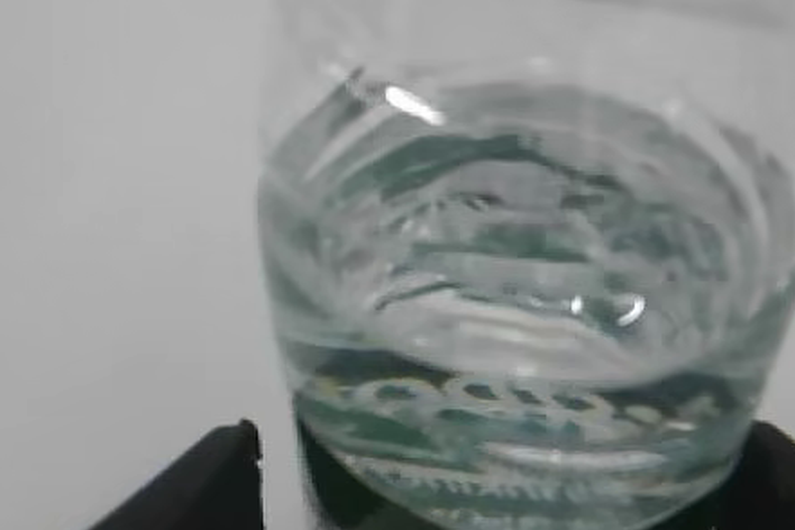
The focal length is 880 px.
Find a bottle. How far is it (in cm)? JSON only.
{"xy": [547, 98], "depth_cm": 31.8}
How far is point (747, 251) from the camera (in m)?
0.258
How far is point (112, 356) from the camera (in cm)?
21.1
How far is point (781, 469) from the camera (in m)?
0.105
